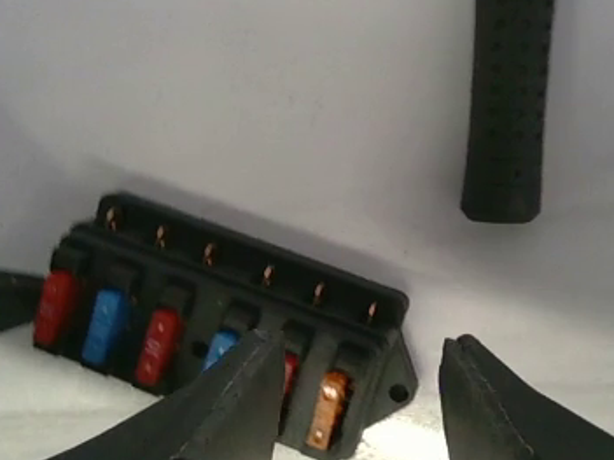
From the fingertips, the distance to the black perforated hammer handle near (515, 7) comes to 88 mm.
The fuse box near (153, 287) is positioned to the gripper's left.
Along where the gripper points, the separation between its tips and the fuse box near (153, 287) is 36 mm.
